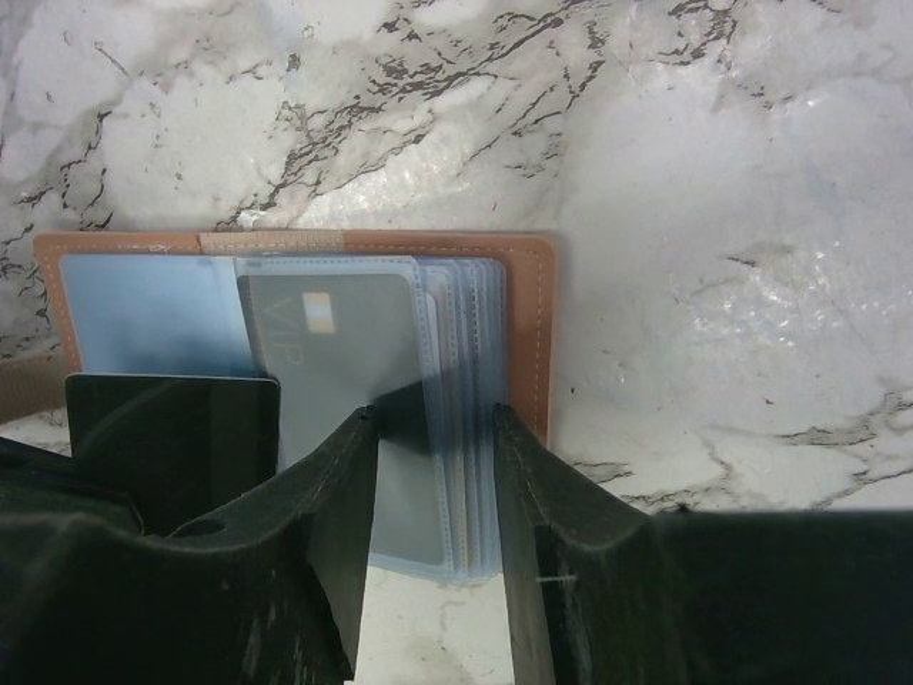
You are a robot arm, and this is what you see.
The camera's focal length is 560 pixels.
In the wrist camera image, does the grey credit card at pixel 334,336 need to be moved right or left to be at the tan card holder at pixel 528,256?
=> Right
If the camera-carrying gripper advances 0.07m, do the fingertips travel past the point even with the tan card holder at pixel 528,256? (Y/N)
=> Y
Suppose the gripper extends 0.037m forward. Do the fingertips end up beyond the point level with the grey credit card at pixel 334,336? (Y/N)
=> Y
